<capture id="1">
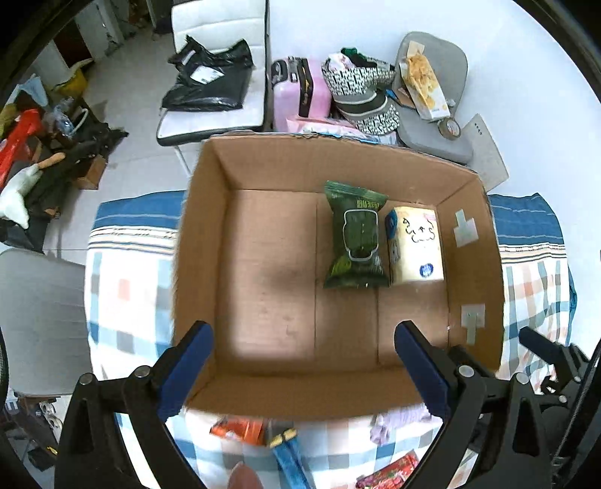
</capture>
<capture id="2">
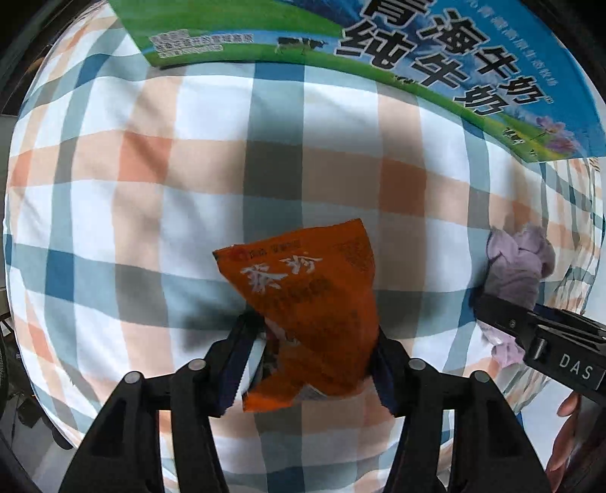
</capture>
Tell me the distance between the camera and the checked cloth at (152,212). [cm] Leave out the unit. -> 9.4
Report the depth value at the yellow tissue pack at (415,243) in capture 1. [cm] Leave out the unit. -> 24.9
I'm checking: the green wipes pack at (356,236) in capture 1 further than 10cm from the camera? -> yes
